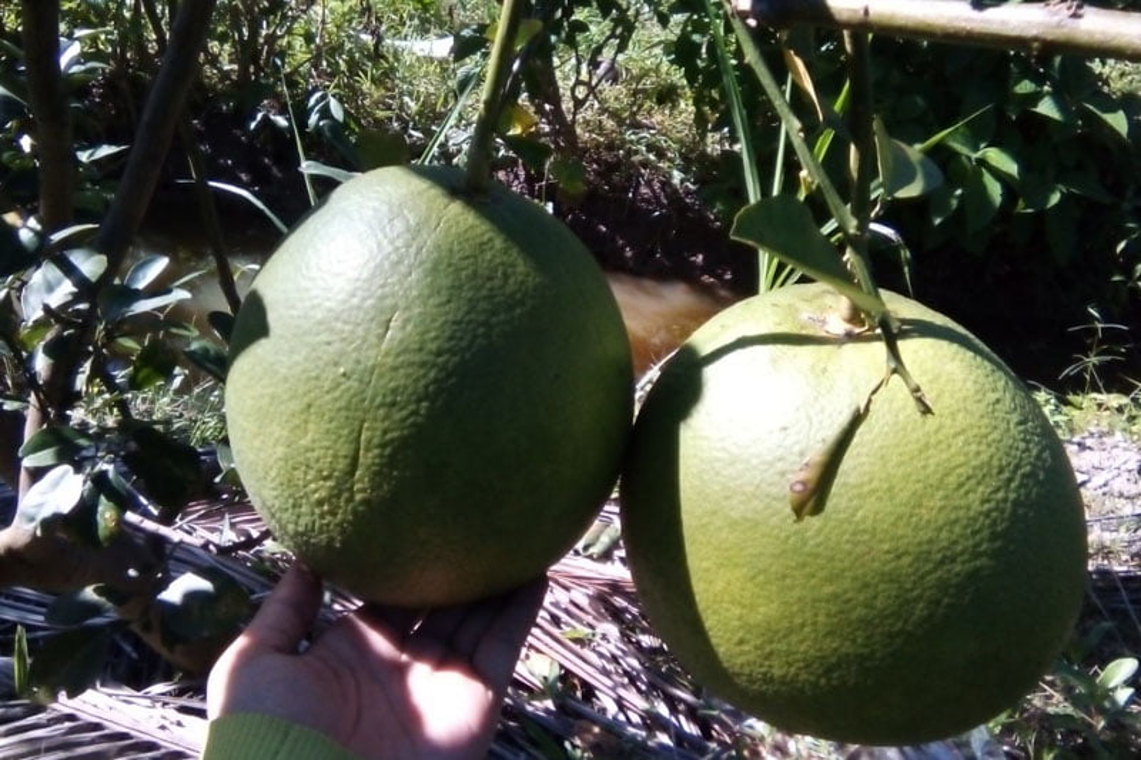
Please report the distance between the lens and the glossy leaf at pixel (799, 245). Report lengths in cm. A rough figure will do. Don't use digits. -> seventy-three centimetres
